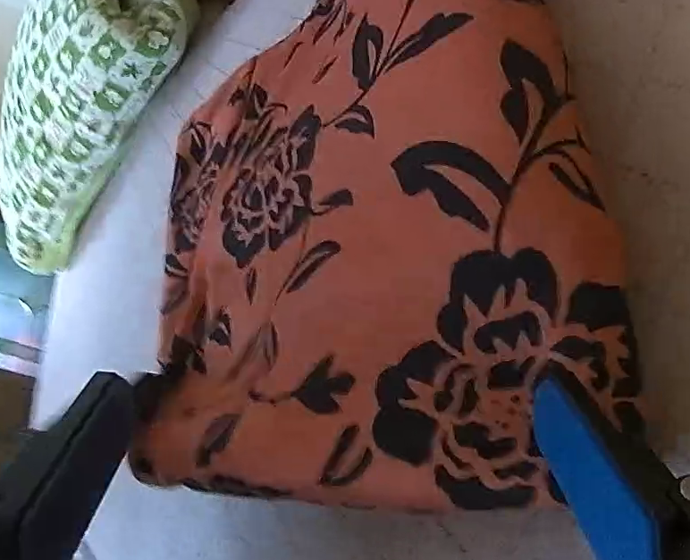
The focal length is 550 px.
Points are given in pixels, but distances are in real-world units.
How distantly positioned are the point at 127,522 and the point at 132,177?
0.426m

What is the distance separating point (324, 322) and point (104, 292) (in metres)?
0.465

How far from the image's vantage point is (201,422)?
0.685ft

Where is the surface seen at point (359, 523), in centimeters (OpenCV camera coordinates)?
(0.6, 9.4, 19.7)

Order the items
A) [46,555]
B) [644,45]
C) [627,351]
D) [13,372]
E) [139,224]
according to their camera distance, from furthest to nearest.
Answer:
[13,372] → [139,224] → [644,45] → [627,351] → [46,555]

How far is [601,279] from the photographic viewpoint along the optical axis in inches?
5.17

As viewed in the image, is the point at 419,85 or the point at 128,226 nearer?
the point at 419,85

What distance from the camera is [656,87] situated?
0.150 m

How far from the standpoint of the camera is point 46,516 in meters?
0.071

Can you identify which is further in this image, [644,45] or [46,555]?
[644,45]

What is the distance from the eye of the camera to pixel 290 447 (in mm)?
176

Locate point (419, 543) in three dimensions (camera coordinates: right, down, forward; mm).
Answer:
(26, 91, 173)

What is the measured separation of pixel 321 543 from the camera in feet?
0.688

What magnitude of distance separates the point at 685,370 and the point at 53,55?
0.701 m

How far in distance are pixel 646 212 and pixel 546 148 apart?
0.037 metres

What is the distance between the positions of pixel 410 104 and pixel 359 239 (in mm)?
50

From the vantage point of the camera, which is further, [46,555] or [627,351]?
[627,351]

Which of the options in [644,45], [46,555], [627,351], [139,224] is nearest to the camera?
[46,555]

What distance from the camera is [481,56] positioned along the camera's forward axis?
0.540ft

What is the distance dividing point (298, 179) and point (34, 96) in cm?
57.7

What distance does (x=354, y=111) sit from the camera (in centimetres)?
20.8

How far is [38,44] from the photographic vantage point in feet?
1.923

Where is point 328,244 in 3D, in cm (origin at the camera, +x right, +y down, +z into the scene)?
(-0.6, -1.3, 19.9)
